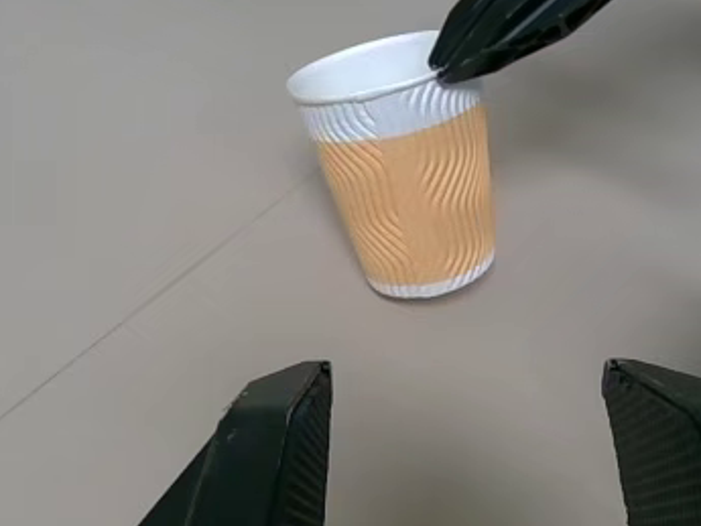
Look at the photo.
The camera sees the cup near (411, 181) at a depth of 291 mm.
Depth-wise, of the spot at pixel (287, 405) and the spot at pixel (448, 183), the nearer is the spot at pixel (287, 405).
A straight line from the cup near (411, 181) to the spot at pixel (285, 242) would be 95 mm long.
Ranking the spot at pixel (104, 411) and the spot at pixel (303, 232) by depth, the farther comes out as the spot at pixel (303, 232).
